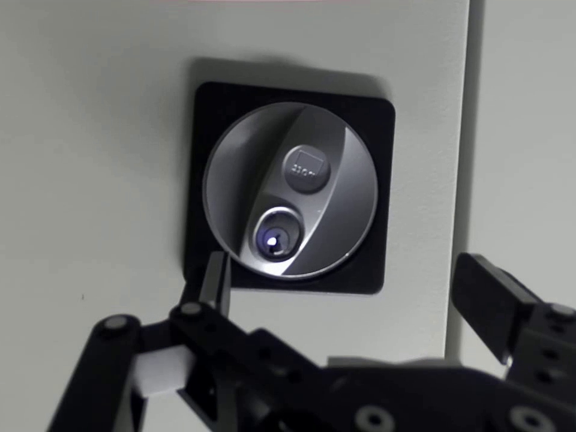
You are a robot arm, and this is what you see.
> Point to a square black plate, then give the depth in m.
(372, 123), 0.182m
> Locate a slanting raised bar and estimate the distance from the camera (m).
(324, 135), 0.170m
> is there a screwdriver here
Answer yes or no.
No
